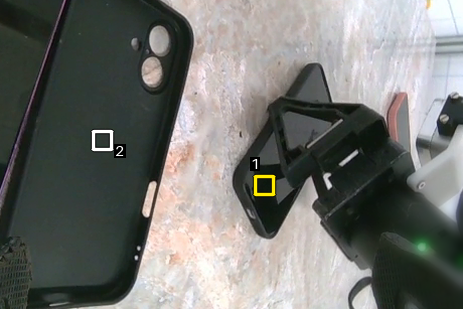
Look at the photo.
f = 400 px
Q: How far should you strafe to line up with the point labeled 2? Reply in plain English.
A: With respect to the gripper tips, the lateral displacement of the point labeled 2 is 4.5 cm left.
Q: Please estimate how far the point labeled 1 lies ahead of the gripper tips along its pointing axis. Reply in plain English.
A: In the gripper's forward direction, the gap from the tips to the point labeled 1 measures 16.7 cm.
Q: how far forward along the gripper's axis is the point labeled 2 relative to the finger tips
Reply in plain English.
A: Measured along the approach axis, the fingertips are short of the point labeled 2 by 8.9 cm.
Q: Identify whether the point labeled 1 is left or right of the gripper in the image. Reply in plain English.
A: From the hand's current position, the point labeled 1 is to the right.
